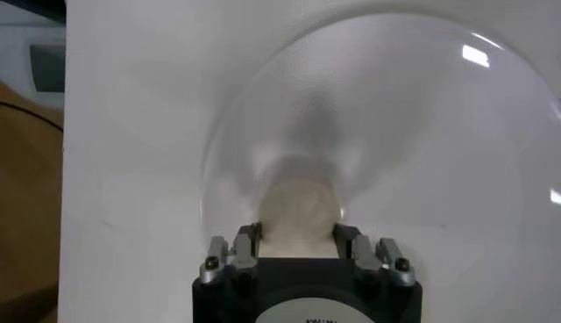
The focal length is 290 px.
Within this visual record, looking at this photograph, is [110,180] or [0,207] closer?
[110,180]

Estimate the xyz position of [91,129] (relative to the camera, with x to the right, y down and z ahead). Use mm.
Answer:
(-176, -30, 261)

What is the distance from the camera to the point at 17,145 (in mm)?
1001

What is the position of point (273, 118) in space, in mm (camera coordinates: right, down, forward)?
(-8, -38, 243)

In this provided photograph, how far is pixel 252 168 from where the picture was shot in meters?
0.248

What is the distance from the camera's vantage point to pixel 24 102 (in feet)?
2.786

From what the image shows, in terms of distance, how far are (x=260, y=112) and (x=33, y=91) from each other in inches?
34.92

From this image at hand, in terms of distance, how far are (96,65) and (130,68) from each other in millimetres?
31

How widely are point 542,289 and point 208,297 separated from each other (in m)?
0.302

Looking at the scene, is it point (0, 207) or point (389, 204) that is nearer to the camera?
point (389, 204)

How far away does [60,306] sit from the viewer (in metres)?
0.267

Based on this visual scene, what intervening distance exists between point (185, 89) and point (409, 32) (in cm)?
19.6

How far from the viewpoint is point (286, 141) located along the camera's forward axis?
25.1cm

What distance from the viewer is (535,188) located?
0.251 metres

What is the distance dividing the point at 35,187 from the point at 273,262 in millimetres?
1223

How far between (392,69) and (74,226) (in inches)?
12.52

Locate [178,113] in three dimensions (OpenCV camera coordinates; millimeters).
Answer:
(-95, -44, 259)

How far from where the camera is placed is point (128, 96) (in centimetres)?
25.9

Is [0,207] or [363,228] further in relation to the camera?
[0,207]

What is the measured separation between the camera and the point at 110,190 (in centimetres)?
26.3

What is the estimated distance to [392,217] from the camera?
259 millimetres
